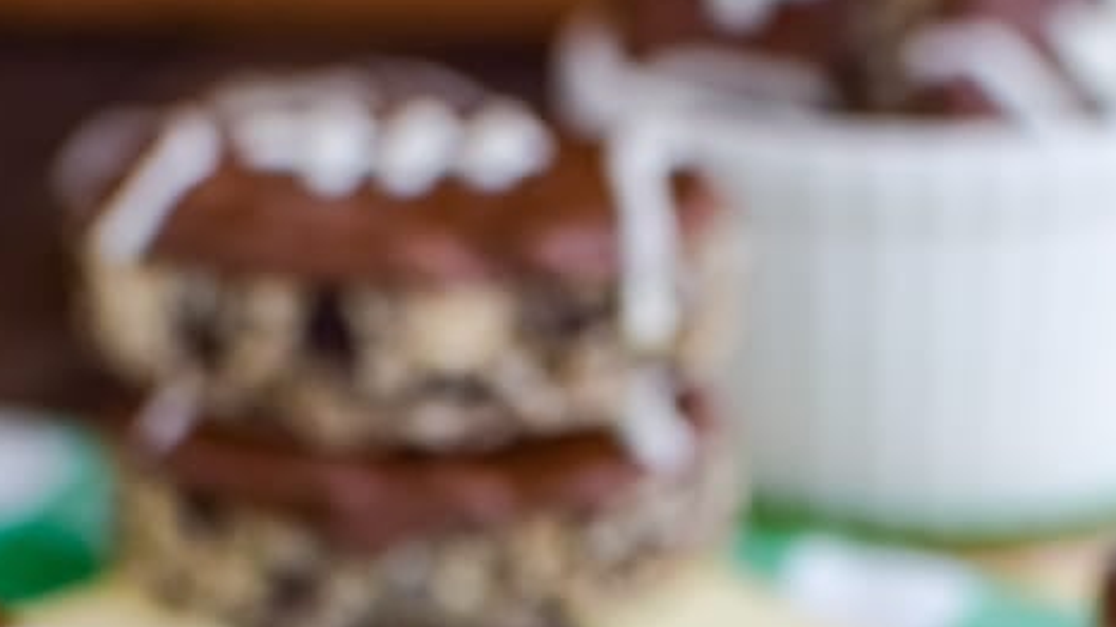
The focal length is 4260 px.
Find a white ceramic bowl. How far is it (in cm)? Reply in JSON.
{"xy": [990, 290], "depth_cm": 53.1}
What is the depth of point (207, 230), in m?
0.485
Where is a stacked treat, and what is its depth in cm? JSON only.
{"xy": [401, 360], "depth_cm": 48.5}
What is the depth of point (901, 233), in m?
0.525
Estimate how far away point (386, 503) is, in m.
0.494
